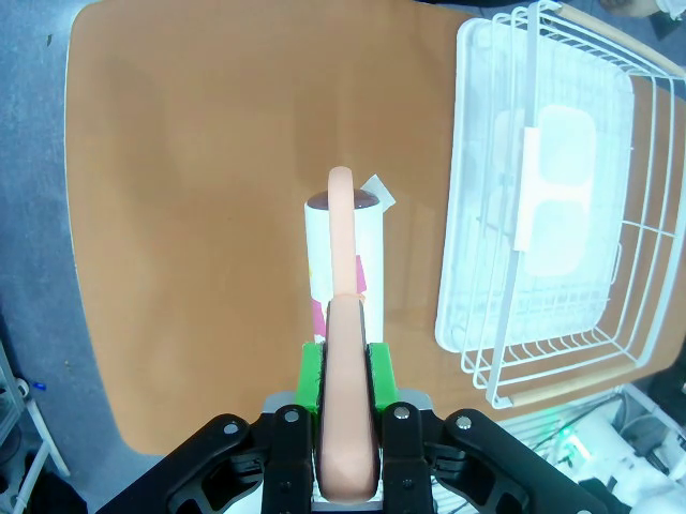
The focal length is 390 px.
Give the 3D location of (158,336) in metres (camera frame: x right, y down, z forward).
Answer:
(-0.222, 0.089, 0.428)

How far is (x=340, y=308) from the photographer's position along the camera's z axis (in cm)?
16.2

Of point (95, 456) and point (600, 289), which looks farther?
point (95, 456)

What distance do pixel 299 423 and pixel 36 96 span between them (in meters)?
1.369

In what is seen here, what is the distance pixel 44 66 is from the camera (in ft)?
2.824

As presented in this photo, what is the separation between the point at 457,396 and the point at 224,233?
0.404 metres

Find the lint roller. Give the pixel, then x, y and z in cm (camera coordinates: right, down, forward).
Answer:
[343, 252], at (0.1, -0.5, 16.5)

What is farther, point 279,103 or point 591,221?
point 591,221

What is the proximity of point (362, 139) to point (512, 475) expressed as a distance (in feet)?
1.231

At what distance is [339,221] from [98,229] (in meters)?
0.347

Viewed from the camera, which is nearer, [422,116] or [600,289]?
[422,116]

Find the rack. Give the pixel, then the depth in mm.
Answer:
[472, 269], 472 mm

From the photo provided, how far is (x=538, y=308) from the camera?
0.518 metres

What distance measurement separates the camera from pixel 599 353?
59.7cm

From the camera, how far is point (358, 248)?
0.183 meters

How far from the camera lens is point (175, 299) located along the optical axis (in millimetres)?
419

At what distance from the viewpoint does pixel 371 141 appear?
409mm

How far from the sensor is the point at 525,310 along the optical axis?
0.511m

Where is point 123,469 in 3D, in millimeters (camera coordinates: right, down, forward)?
(-959, 906, 1348)
